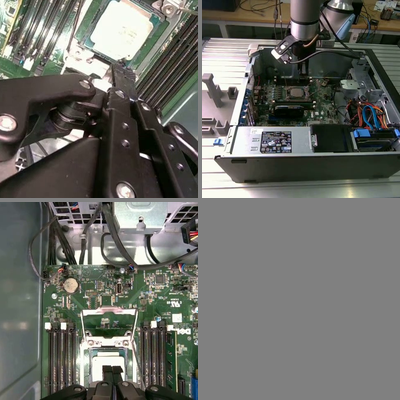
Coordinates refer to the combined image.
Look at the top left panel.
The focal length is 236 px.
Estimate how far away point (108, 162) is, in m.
0.073
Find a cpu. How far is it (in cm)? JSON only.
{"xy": [123, 27], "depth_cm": 19.3}
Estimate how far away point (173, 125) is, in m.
0.127
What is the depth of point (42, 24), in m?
0.198
